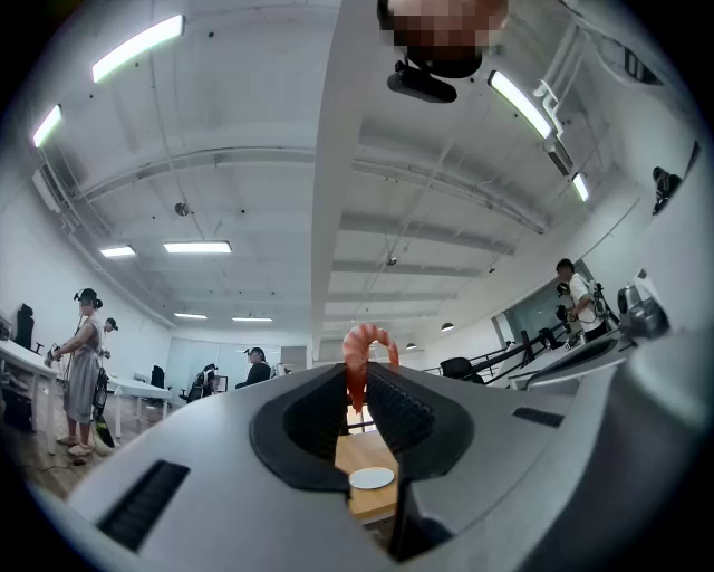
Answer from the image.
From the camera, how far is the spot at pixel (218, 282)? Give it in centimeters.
Estimated at 412 cm.
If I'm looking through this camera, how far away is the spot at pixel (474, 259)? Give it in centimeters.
It's about 471 cm away.
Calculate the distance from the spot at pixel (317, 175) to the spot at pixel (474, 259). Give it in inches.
approx 218 in
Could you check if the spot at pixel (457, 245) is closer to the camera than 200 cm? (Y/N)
N
